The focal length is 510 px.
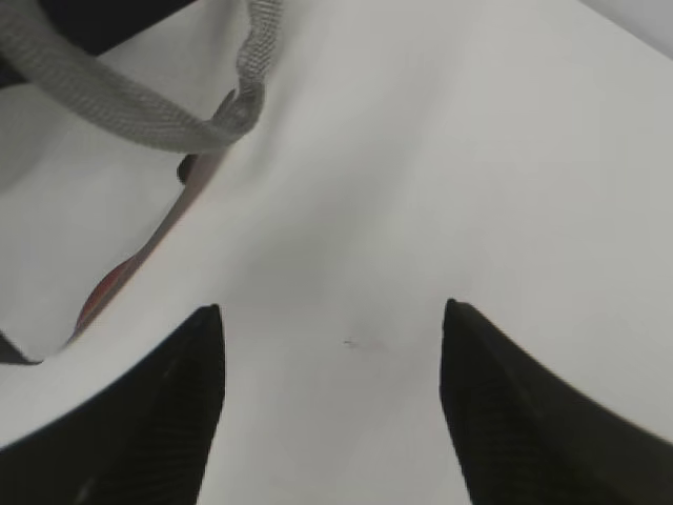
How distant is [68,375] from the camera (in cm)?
24.0

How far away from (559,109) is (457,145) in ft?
0.299

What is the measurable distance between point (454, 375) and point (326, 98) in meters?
0.248

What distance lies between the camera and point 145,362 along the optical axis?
0.301 ft

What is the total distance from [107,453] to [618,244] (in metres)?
0.350

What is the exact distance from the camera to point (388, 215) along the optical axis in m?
0.313

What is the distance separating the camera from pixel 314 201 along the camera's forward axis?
0.994 ft

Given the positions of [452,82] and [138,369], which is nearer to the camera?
[138,369]

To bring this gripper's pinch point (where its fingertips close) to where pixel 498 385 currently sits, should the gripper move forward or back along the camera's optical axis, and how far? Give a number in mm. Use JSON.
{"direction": "back", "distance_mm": 35}

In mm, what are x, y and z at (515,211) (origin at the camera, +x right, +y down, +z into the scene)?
(114, -14, 333)

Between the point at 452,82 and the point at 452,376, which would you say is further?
the point at 452,82

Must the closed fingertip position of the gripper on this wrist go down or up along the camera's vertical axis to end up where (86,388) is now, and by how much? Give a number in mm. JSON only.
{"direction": "down", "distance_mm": 46}

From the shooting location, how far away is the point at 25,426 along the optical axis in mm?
230

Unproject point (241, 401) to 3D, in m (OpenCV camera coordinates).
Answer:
(-0.048, 0.083, 0.255)

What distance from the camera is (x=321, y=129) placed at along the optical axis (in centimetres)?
31.9

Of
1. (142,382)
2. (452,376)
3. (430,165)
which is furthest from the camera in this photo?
(430,165)

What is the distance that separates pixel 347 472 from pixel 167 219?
15.9cm

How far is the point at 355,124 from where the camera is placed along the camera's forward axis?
327 mm

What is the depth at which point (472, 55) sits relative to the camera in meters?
0.367

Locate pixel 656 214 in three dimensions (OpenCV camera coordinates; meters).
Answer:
(0.219, -0.013, 0.359)

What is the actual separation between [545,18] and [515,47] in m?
0.046

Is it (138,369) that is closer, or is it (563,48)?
(138,369)

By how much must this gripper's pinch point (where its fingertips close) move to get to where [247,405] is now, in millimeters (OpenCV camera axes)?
(-44, 60, 134)

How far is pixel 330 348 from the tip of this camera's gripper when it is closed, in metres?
0.158

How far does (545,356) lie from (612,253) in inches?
3.54

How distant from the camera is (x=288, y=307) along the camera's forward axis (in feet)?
0.905

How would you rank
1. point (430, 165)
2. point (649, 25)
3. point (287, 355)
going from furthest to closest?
point (649, 25), point (430, 165), point (287, 355)
